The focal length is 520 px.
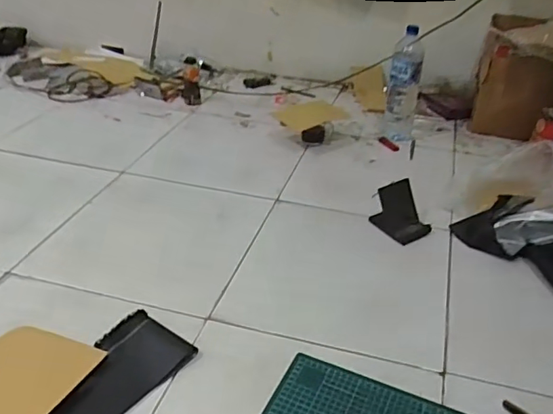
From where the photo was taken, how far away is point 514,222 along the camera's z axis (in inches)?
43.46

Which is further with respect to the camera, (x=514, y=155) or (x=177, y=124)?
(x=177, y=124)

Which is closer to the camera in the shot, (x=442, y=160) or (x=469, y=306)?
(x=469, y=306)

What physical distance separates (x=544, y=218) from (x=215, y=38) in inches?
53.92

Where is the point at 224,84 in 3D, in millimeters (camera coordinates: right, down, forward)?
(-185, -442, 1881)

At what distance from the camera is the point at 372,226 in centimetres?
113.7

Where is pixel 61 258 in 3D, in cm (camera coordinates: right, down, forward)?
(-46.0, 11.0, 114.1)

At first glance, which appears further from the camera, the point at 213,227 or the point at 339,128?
the point at 339,128

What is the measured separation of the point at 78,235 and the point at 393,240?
0.684 meters

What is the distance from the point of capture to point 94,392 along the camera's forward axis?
759 mm

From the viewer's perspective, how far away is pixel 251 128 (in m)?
1.560

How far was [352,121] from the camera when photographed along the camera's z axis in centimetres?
160.8

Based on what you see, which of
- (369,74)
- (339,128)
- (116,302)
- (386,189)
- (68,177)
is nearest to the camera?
(116,302)

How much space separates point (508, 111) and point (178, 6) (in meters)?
1.227

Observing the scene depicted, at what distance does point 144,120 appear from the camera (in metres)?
1.619

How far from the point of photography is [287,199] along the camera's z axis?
121.0cm

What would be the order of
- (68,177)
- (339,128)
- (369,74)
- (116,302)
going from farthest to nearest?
(369,74) > (339,128) > (68,177) > (116,302)

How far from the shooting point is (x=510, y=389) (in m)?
0.763

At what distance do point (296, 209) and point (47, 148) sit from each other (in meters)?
0.728

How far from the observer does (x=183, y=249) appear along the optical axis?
117.6 centimetres

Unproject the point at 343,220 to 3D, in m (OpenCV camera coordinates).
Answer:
(0.151, 0.030, 1.158)

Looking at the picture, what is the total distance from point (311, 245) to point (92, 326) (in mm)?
482

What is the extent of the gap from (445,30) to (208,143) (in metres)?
1.027
